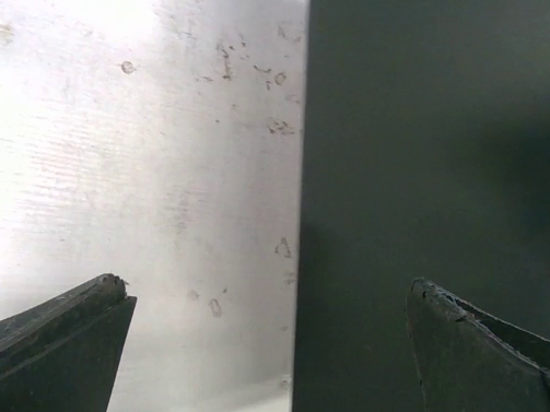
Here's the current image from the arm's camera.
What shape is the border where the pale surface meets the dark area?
It is a nearly straight line running from top to bottom.
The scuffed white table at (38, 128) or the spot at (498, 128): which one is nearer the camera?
The spot at (498, 128).
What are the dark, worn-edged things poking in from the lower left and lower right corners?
The gripper's fingers
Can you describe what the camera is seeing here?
The view is split by a nearly vertical edge, with a pale, shiny, scuffed surface on the left and a plain dark greenish-black area on the right. Two dark gripper fingers with worn edges reach in from the bottom corners. No small loose objects stand out between them.
